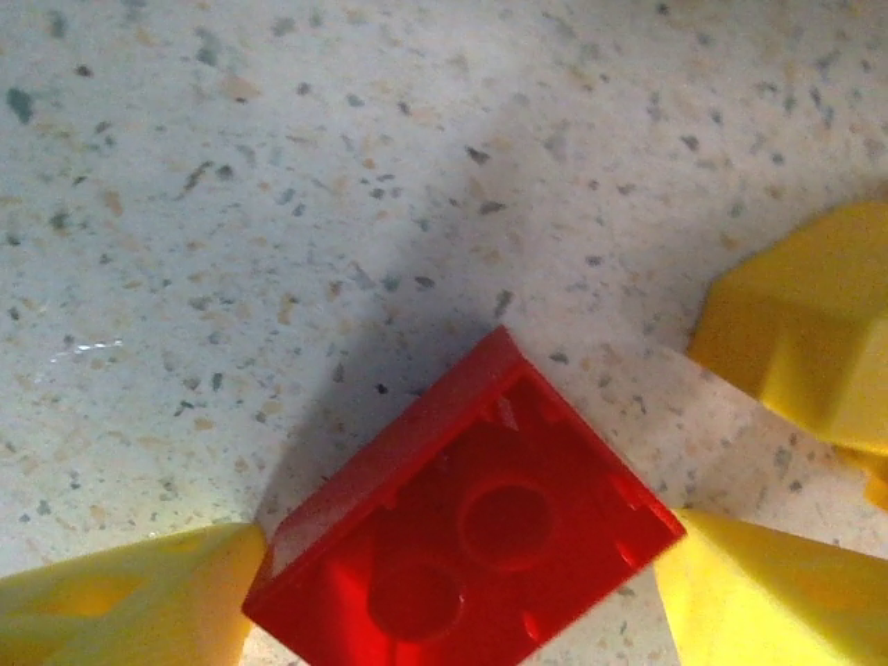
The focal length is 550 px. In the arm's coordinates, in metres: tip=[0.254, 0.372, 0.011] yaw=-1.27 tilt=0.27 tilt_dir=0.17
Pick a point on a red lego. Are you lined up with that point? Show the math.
Red lego: pixel (465, 541)
Spot straight below the gripper: (454, 540)
Offset right in the image: about 0.000 m
Offset up in the image: about 0.015 m
Image right, in the arm's axes = (cos(yaw), sin(yaw)) = (cos(-1.27), sin(-1.27)) = (0.296, -0.955)
Image up, in the arm's axes = (-sin(yaw), cos(yaw)) = (0.955, 0.296)
Move = offset right * image right + offset up * image up = 0.000 * (0.296, -0.955) + 0.015 * (0.955, 0.296) = (0.014, 0.004) m
Target = tip + move = (0.254, 0.372) + (0.014, 0.004) = (0.268, 0.376) m
Distance to move = sqrt(0.014^2 + 0.004^2) = 0.015 m
Lined up (within 0.02 m)? 0.015 < 0.02, so yes
